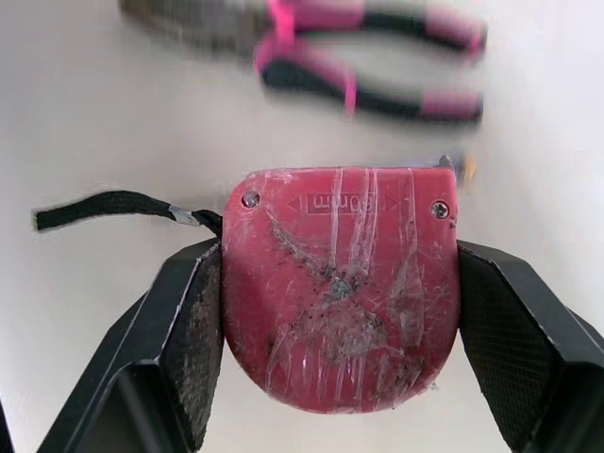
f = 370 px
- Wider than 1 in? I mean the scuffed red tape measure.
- Yep
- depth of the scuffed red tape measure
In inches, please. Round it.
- 3 in
